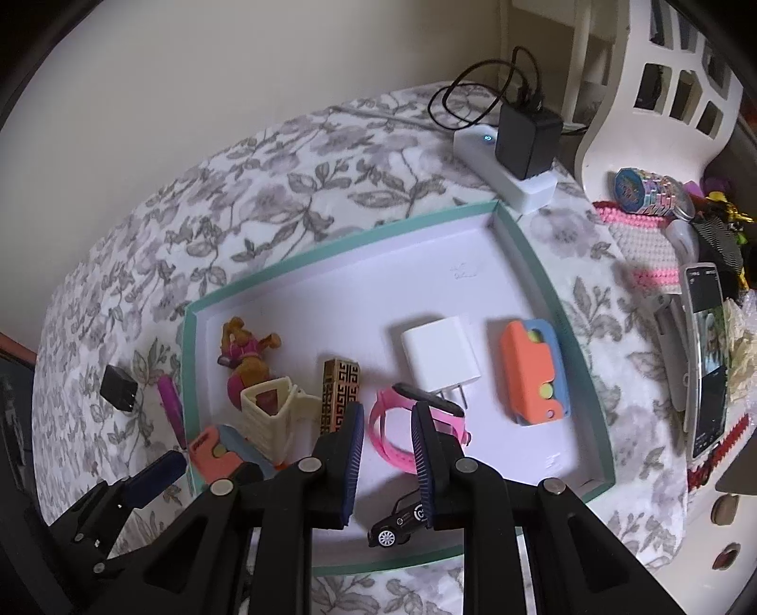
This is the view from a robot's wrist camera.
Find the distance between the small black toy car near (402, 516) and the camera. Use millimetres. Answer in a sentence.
The small black toy car near (402, 516) lies at roughly 148 mm from the camera.

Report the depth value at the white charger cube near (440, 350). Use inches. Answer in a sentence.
The camera sees the white charger cube near (440, 350) at a depth of 7.0 in.

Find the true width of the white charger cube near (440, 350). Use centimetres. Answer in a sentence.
A gripper closing on the white charger cube near (440, 350) needs an opening of about 4.1 cm.

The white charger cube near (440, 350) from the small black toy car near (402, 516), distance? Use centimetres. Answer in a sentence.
distance from the white charger cube near (440, 350) to the small black toy car near (402, 516) is roughly 10.5 cm

